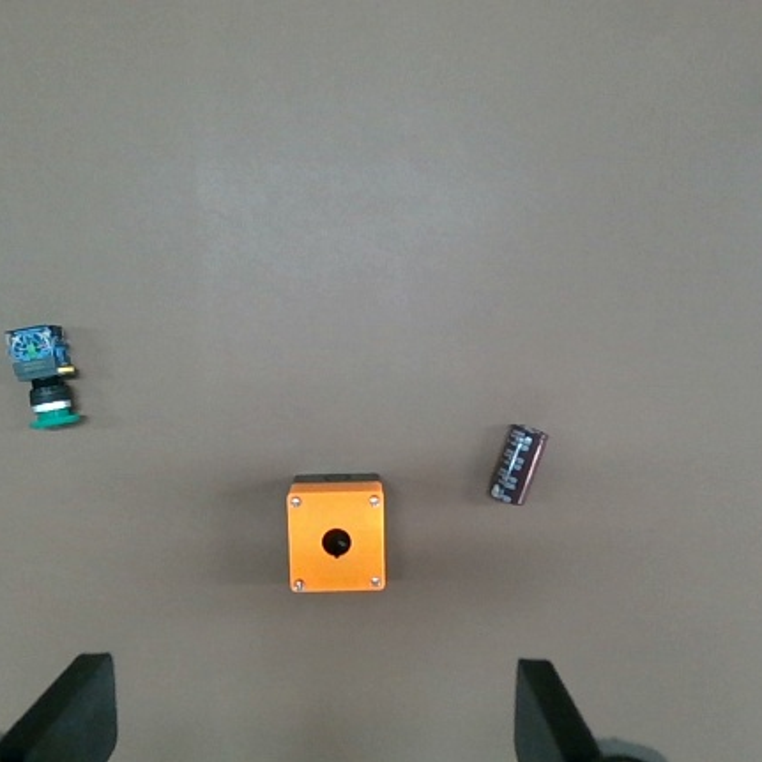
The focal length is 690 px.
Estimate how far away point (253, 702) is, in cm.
60.3
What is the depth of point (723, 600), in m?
0.596
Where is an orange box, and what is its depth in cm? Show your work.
Pixel: (336, 511)
Edges: (289, 533), (382, 533)
Size in the image = 382 − 289 = 93 px
Actual size ≈ 7.0 cm
Distance = focal length × actual size / size in the image = 690 × 7.0 / 93 = 51.9 cm
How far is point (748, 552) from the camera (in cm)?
59.0
